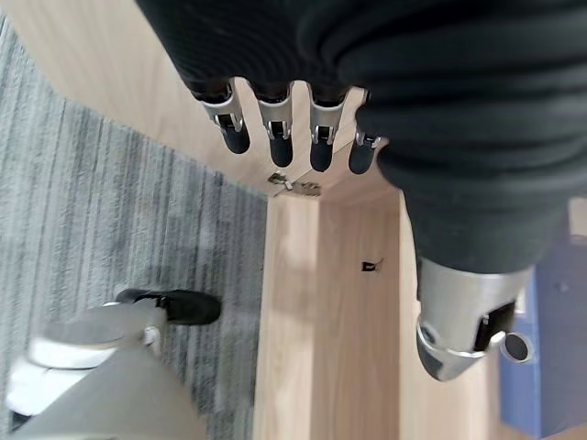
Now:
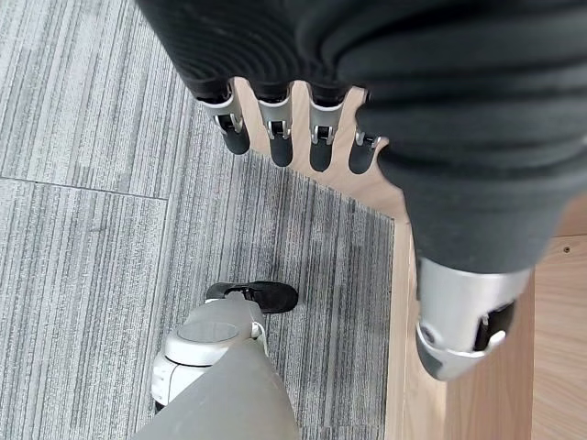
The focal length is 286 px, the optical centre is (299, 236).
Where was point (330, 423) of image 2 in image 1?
hidden
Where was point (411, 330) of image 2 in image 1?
[281, 307]
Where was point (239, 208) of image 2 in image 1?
[72, 175]
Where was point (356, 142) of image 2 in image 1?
on the gripper
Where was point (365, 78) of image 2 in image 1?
on the gripper
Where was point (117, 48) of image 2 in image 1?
out of view
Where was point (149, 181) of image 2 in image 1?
out of view
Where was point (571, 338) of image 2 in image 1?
hidden
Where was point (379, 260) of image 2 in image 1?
[250, 237]
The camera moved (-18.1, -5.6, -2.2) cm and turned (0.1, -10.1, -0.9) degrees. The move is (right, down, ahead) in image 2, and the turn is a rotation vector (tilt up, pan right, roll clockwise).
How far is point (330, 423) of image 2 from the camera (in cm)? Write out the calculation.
In image 1: hidden, so can't triangulate
Estimated depth ≈ 61.2 cm
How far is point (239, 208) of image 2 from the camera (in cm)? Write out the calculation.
In image 1: (72, 175)
Lens distortion: small
Corrected for the turn = (72, 175) rotated by (-0.1, 10.1, 0.9) degrees = (146, 179)
Disparity in x = 146 - 239 = -93 px
Pixels from centre = 146 - 299 = -153 px
Depth = (focal length · move right - pixels from centre · move ahead) / disparity = (286 · (-18.1) - (-153) · (-2.2)) / (-93) = (-5176.6 - 336.6) / (-93) = -5513.2 / (-93) = 59.3 cm
